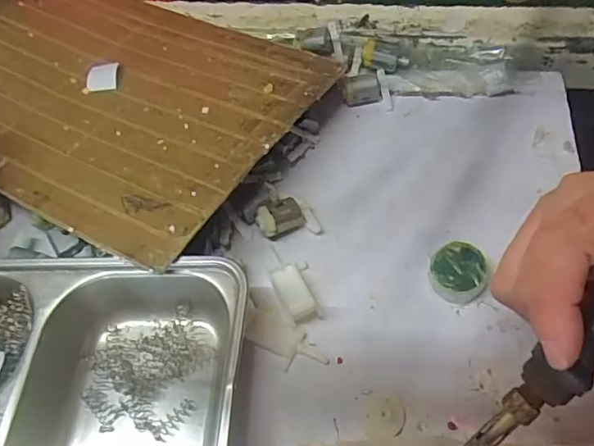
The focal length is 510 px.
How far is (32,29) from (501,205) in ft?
1.244

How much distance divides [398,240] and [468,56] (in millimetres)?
170

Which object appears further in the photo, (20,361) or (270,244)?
(270,244)

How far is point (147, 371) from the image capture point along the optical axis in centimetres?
28.8

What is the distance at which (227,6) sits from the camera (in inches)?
17.08

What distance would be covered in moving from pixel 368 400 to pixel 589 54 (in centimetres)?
31.5

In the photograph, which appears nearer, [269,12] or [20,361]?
[20,361]

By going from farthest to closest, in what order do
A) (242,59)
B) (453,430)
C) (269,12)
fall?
(269,12) → (242,59) → (453,430)

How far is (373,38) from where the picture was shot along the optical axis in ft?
1.304

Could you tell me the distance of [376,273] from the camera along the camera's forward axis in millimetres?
314

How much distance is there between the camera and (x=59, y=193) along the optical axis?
0.318 m

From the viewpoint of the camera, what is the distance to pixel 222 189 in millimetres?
299

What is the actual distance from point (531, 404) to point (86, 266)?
0.763ft

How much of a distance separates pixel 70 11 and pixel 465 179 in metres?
0.342

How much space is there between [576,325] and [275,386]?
16.9cm

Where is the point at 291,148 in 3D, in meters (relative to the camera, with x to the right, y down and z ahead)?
(-0.004, -0.052, 0.358)

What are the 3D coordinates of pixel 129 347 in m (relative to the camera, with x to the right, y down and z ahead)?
(-0.093, 0.070, 0.296)

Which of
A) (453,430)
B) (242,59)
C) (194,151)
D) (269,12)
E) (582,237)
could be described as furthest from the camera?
(269,12)

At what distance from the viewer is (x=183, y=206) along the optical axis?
29.6 cm

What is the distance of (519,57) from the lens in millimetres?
382

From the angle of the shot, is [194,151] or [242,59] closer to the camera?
[194,151]

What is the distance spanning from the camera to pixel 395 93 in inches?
15.23

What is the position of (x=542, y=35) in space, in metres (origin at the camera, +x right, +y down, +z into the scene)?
(0.190, -0.145, 0.383)
